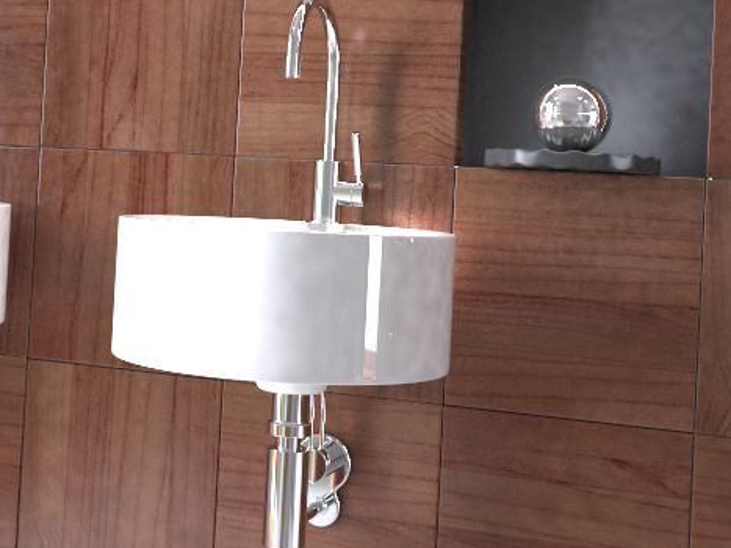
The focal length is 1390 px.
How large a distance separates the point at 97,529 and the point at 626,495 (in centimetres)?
75

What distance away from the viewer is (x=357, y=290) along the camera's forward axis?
1.54m

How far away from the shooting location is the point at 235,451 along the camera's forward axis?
1976mm

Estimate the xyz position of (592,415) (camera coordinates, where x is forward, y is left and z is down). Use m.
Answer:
(1.84, -0.29, 0.18)

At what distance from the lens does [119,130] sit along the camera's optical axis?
6.58 feet

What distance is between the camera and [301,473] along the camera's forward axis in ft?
5.81

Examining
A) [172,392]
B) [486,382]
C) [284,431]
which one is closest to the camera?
[284,431]

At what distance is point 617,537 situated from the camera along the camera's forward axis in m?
1.84

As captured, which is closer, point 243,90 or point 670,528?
point 670,528

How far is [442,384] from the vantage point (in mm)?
1891

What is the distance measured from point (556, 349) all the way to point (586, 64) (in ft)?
1.31

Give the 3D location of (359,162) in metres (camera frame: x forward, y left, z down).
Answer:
(1.84, 0.01, -0.15)

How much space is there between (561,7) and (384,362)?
649 millimetres

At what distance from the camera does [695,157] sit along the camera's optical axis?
6.25 ft

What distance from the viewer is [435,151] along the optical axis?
6.17 feet

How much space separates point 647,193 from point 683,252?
0.09 metres

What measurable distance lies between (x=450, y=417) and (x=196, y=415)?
1.20 ft

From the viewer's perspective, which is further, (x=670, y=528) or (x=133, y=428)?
(x=133, y=428)

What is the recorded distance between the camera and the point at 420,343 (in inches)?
63.2

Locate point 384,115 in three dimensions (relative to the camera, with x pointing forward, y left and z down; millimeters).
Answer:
(1896, -26, -217)

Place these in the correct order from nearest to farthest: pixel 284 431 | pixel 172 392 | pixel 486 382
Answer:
pixel 284 431
pixel 486 382
pixel 172 392

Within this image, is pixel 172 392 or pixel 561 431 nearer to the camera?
pixel 561 431

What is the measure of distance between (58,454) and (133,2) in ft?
2.23
